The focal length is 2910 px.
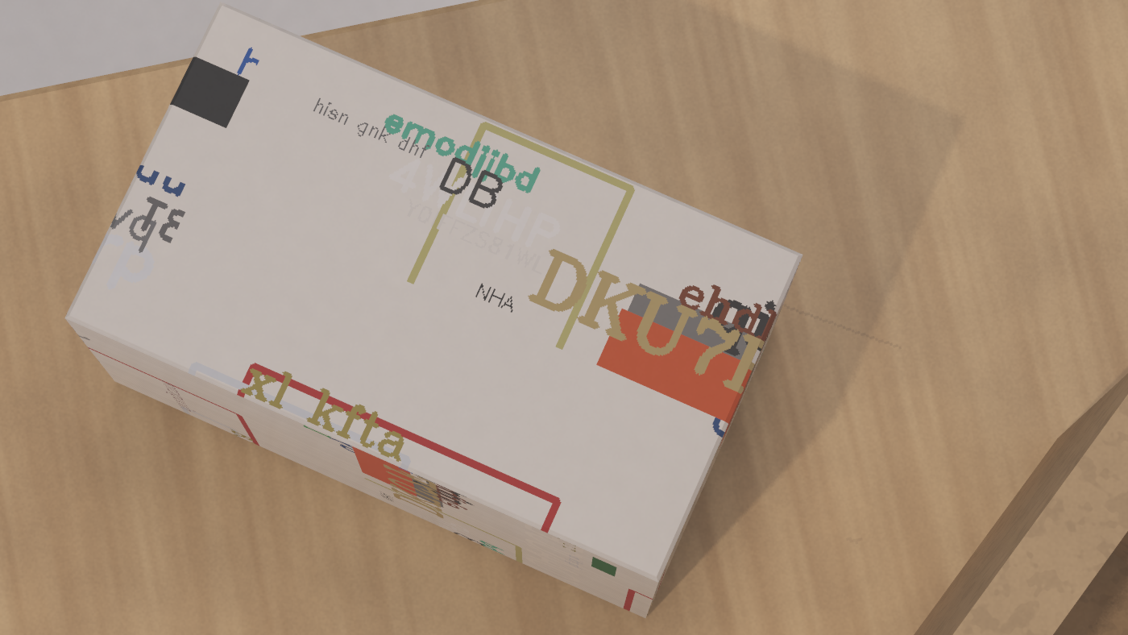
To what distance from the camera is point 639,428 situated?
0.56 metres

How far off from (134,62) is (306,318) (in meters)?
0.76

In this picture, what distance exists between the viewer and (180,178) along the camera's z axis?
57.5 cm

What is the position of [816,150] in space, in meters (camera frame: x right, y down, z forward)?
(0.056, -0.037, 0.650)

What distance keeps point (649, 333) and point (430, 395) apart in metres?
0.04

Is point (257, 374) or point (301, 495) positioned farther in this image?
point (301, 495)

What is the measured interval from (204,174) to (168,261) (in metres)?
0.02

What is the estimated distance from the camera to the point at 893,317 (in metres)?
0.64

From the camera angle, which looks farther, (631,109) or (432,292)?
(631,109)

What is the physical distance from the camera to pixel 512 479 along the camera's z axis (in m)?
0.56

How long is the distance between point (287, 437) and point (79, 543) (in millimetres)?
63

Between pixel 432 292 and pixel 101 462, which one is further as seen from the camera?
pixel 101 462

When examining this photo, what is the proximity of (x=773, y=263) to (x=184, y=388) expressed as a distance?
4.84 inches

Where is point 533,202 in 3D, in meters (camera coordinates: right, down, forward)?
(-0.006, -0.023, 0.574)

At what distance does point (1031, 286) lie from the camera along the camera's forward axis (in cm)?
64.4

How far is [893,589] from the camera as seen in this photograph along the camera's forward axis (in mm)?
630

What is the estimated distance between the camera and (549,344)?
0.57m

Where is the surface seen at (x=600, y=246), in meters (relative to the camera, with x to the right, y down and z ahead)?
(0.007, -0.014, 0.573)

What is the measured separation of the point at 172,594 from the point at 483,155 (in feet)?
0.41

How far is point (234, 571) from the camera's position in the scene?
2.065 feet

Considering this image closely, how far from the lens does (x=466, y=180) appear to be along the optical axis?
575 millimetres
